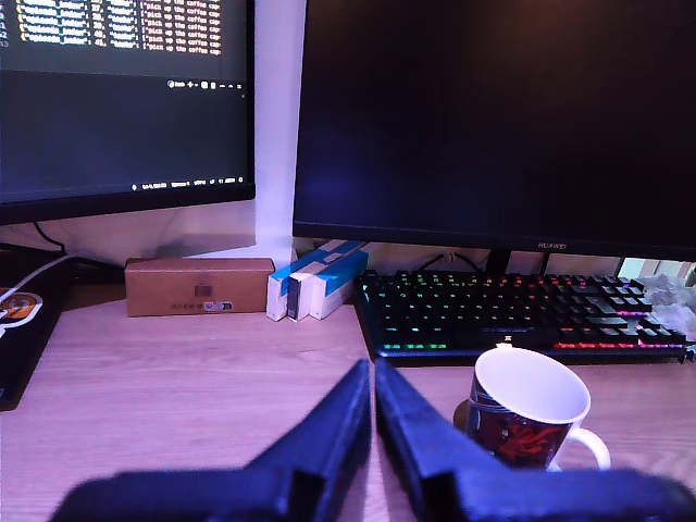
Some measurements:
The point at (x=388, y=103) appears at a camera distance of 42.9 cm.
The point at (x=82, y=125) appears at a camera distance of 38.7 cm.
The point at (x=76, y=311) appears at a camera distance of 51.7 cm.
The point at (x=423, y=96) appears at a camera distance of 42.9 cm.
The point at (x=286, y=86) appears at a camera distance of 48.0 cm.
